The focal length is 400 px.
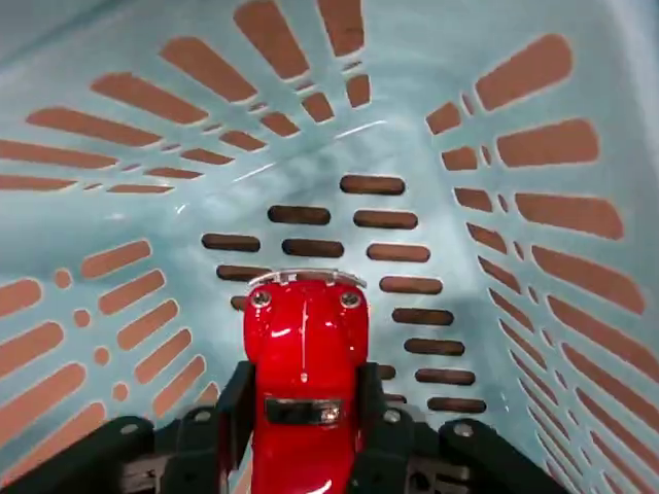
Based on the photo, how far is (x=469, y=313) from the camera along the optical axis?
246mm

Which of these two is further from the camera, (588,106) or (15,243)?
(15,243)

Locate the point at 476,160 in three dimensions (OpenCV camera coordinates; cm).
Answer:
(5.8, -3.7, 16.0)

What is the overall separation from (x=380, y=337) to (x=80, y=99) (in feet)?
0.672

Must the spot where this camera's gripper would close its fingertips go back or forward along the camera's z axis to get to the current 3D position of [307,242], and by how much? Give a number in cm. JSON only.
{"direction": "forward", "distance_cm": 8.9}

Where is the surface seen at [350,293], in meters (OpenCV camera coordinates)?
(0.007, 0.015, 0.144)

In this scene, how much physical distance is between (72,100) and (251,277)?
16.6 centimetres

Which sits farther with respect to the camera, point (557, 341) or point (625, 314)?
point (557, 341)

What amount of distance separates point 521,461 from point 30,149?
151 millimetres

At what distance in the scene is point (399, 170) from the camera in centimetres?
23.1

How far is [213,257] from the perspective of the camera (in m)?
0.253

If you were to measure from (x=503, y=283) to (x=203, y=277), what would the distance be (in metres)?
0.177

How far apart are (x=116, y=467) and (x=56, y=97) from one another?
0.292 ft

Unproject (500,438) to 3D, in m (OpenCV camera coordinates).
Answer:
(0.042, 0.046, 0.098)

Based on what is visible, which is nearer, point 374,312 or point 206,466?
point 206,466

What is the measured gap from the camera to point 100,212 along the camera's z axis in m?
0.188

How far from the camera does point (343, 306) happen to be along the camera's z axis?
0.141m

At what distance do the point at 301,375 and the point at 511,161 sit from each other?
9.7 cm

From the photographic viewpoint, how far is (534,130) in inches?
4.19

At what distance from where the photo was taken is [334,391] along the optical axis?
128 millimetres

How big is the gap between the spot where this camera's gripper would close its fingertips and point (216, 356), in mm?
122

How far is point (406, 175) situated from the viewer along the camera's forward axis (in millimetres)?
231

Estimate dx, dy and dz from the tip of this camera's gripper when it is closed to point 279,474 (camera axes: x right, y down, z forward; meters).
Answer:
(-0.008, 0.021, -0.029)

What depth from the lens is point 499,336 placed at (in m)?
0.237

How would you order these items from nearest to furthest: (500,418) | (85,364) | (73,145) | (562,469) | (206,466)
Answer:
1. (206,466)
2. (73,145)
3. (85,364)
4. (562,469)
5. (500,418)

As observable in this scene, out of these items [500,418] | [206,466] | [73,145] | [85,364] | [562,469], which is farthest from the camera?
[500,418]

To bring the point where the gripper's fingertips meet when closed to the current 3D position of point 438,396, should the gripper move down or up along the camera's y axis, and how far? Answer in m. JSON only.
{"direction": "down", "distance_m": 0.044}
